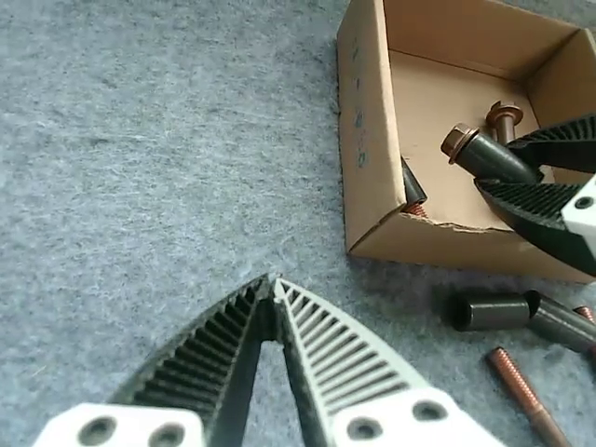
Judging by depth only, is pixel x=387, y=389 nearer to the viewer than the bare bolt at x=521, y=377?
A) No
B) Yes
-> B
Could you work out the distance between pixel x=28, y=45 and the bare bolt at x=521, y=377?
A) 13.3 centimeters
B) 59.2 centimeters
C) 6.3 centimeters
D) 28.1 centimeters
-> D
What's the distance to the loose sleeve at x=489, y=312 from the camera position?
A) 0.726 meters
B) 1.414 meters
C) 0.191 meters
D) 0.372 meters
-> C
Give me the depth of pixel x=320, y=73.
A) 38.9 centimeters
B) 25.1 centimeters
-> B
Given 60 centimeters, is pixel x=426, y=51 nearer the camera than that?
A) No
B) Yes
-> B
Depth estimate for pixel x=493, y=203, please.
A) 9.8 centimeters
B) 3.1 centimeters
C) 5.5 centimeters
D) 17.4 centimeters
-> D
